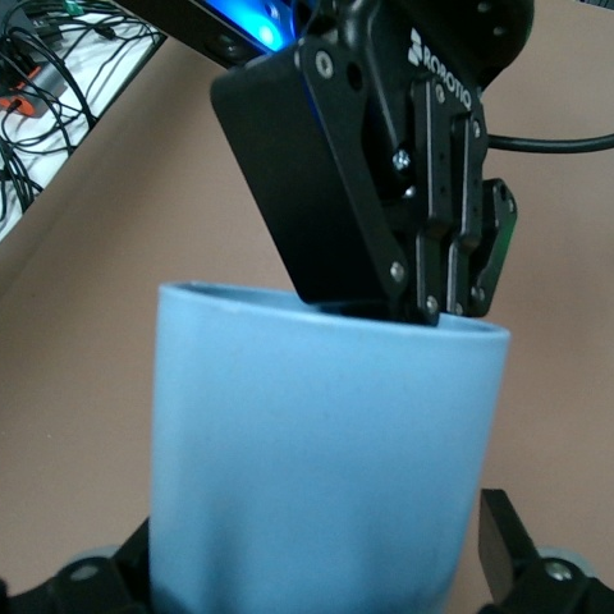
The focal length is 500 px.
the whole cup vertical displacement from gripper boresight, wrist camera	4.5cm up
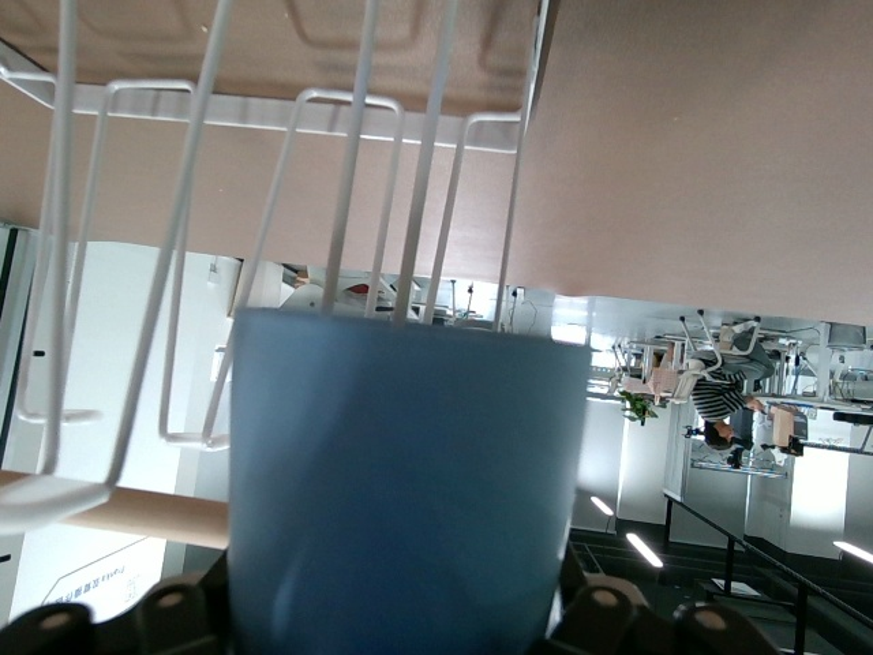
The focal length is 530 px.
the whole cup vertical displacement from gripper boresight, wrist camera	4.9cm up
